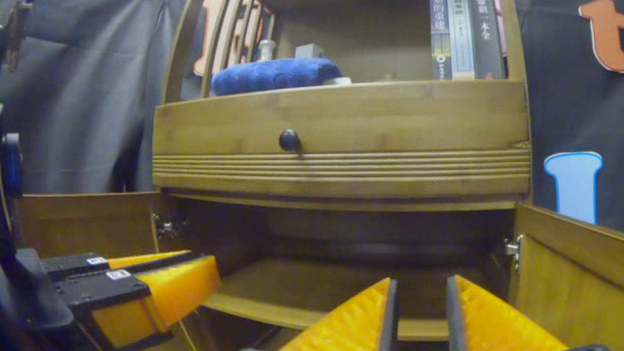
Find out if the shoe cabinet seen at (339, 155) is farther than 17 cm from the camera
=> yes
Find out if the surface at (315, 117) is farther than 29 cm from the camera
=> yes
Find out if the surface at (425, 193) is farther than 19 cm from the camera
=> yes
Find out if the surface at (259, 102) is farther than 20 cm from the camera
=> yes
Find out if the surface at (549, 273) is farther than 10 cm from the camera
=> yes
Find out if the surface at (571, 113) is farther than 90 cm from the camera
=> no
